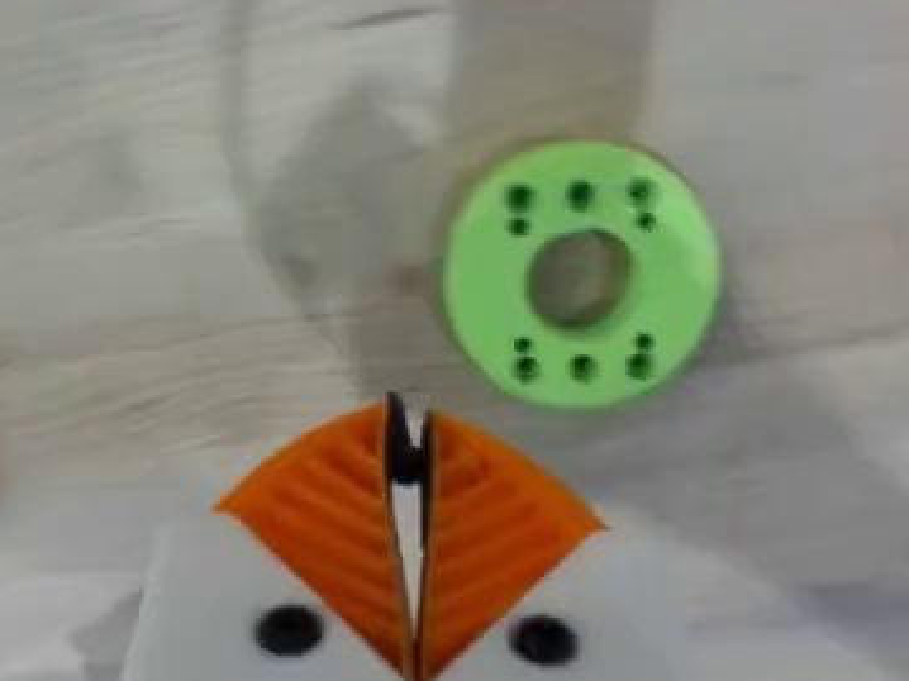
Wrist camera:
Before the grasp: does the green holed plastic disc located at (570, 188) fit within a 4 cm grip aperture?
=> No.
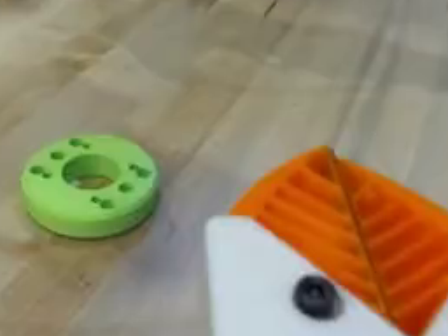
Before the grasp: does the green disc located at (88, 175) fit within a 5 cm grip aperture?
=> No.
